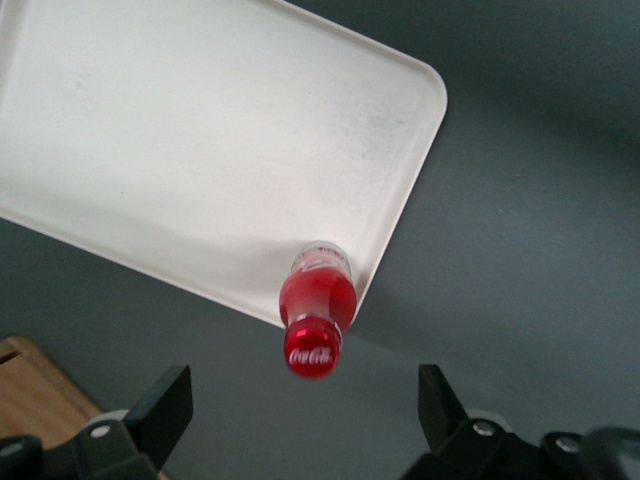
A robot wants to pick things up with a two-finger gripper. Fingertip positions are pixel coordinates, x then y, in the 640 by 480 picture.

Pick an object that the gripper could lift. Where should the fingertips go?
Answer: [[269, 320], [358, 318]]

